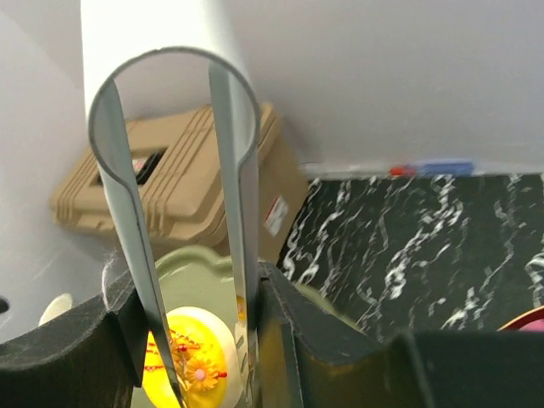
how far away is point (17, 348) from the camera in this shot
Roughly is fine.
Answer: The depth is 69 millimetres.
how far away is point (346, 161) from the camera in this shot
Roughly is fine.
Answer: The depth is 750 millimetres.
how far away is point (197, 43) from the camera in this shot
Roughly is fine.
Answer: The depth is 68 millimetres.
